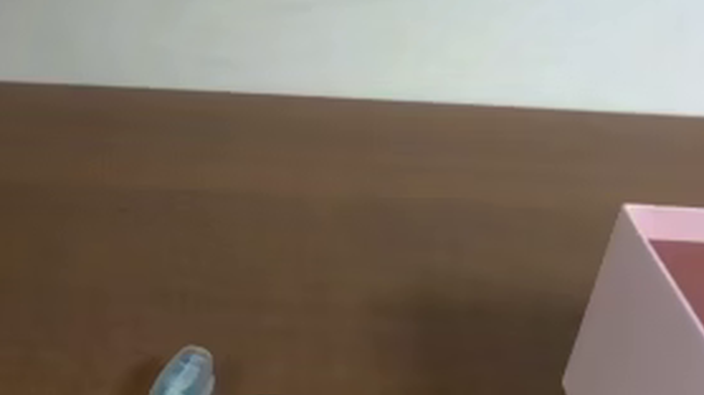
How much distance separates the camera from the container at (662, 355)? 28.8 cm
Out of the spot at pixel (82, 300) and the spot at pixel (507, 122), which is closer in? the spot at pixel (82, 300)
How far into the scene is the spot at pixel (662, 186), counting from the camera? 56.5 cm
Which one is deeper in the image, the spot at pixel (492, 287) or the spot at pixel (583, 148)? the spot at pixel (583, 148)
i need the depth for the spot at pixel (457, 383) 36.9 cm
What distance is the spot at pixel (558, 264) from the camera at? 46.6 cm
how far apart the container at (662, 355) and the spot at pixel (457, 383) 10.3 cm
